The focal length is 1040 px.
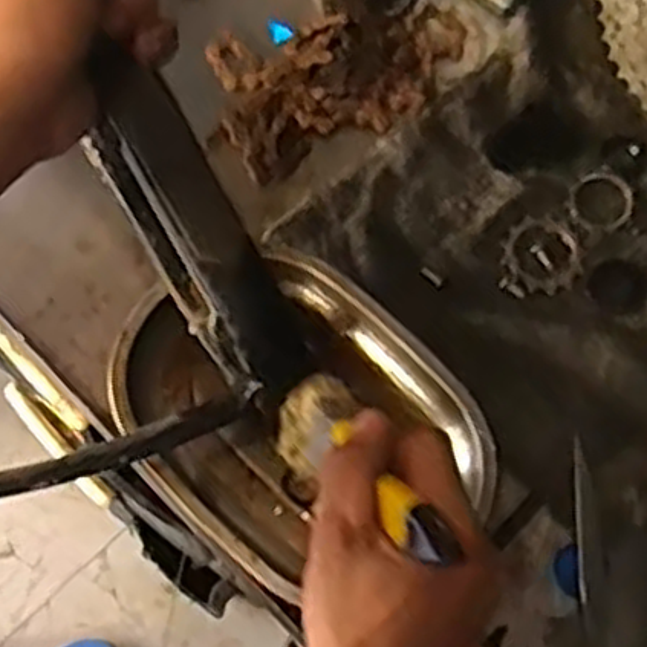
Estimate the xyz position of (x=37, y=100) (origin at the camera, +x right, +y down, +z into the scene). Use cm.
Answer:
(-11.1, -8.6, 40.4)

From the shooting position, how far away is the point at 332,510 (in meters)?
0.430

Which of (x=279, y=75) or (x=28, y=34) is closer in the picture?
(x=28, y=34)

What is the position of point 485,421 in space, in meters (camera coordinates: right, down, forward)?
(0.089, 0.054, 0.569)

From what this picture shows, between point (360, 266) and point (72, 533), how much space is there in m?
0.899

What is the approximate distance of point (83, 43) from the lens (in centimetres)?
40.5

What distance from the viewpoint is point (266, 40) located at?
687 millimetres

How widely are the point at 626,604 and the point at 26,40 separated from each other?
415 millimetres

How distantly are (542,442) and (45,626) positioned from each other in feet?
3.198

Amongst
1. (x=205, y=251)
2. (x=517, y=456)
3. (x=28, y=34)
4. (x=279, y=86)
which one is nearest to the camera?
(x=28, y=34)

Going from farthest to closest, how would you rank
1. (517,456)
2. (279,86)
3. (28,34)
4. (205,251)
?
(279,86), (517,456), (205,251), (28,34)

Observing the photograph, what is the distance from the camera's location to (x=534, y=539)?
0.575 meters

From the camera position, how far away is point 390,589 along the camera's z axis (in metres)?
0.405

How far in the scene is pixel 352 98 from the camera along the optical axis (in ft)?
2.159

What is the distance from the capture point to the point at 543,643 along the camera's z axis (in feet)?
1.795

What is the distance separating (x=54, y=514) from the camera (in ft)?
4.536

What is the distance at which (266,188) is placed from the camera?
638 mm

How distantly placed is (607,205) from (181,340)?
0.891 feet

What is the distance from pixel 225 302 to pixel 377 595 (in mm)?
157

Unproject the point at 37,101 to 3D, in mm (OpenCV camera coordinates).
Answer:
(-111, -85, 404)

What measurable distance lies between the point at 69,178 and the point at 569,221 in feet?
0.985
